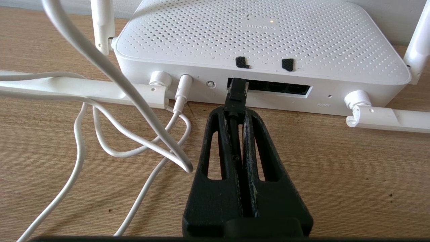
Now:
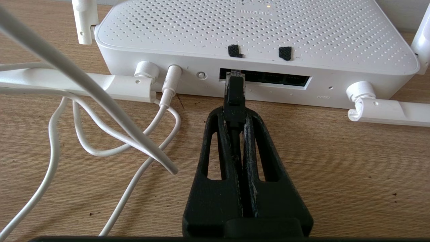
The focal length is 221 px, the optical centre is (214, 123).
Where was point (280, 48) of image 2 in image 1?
[283, 60]
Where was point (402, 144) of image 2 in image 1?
[397, 149]
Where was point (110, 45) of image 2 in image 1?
[127, 56]
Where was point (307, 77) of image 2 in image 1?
[308, 86]
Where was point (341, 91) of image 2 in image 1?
[340, 99]
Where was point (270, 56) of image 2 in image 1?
[274, 67]
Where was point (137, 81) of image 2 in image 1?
[152, 89]
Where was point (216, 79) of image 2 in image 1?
[224, 88]
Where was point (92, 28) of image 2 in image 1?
[109, 40]
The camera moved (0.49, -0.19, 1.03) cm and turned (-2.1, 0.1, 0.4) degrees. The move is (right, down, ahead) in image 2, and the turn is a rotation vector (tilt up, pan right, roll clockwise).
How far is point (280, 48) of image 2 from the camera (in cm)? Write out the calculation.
Same point in image 1: (283, 60)
Lens distortion: small
Without the rotation = (283, 60) rotated by (2.1, -0.1, -0.4) degrees = (283, 51)
Shift in x = 283 - 280 = 3 px, too small to triangulate
Depth by eye ~ 12.5 cm
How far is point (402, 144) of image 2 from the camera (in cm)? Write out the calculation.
Same point in image 1: (397, 149)
Lens distortion: small
Without the rotation = (397, 149) rotated by (2.1, -0.1, -0.4) degrees = (396, 140)
Shift in x = 396 - 402 = -6 px, too small to triangulate
Depth by eye ~ 13.2 cm
